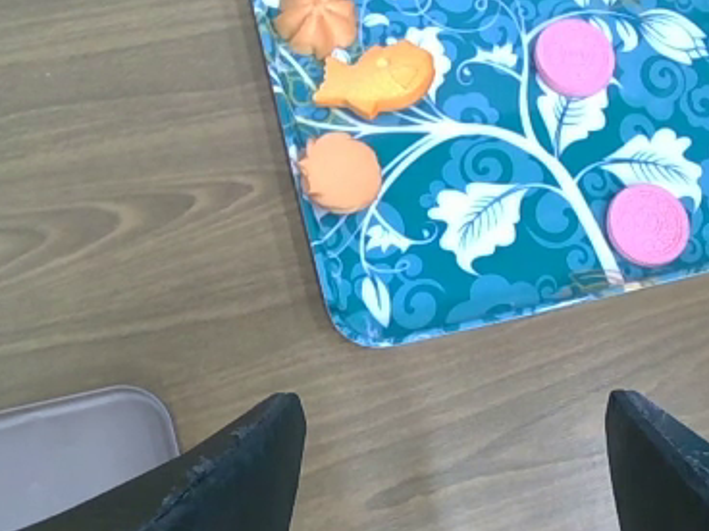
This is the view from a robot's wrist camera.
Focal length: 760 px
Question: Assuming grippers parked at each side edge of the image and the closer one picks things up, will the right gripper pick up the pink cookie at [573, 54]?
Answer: yes

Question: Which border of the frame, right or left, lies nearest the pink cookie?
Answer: right

